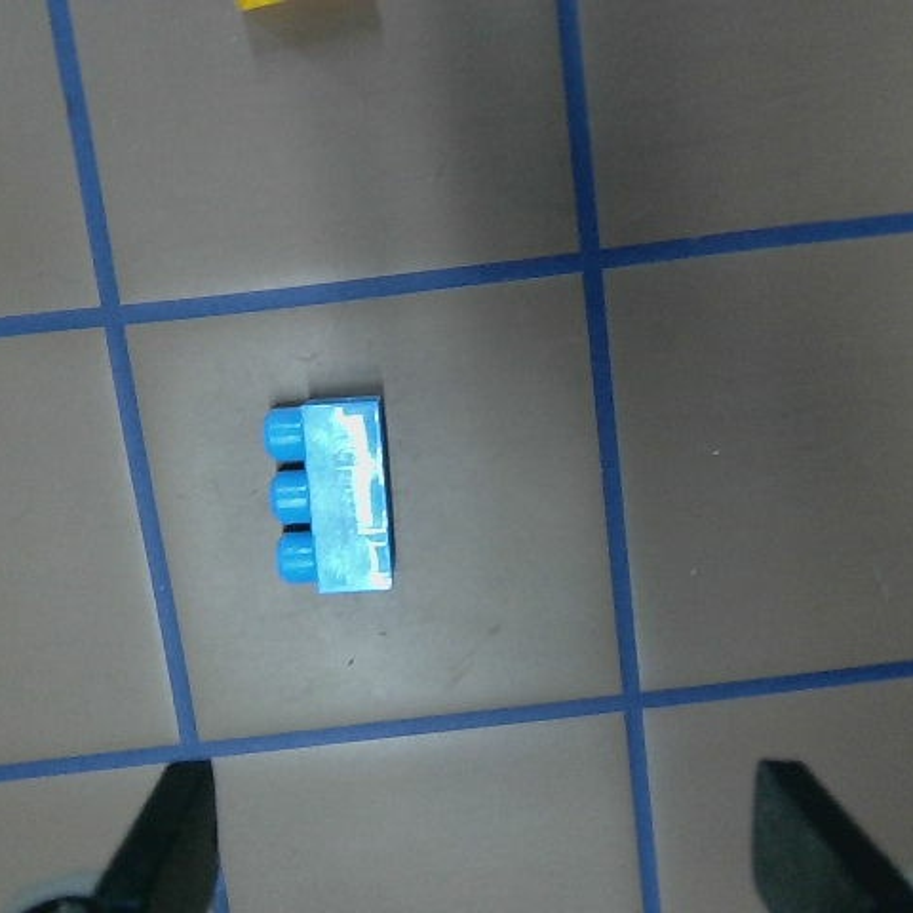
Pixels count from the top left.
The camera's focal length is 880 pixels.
> Compared with the jaws, is the blue block at (333, 550) on the left or the right? Format: JSON
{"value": "left"}
> Along the approach axis, how far is the blue block at (333, 550) ahead of the jaws? Answer in mm. Format: JSON
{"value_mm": 269}
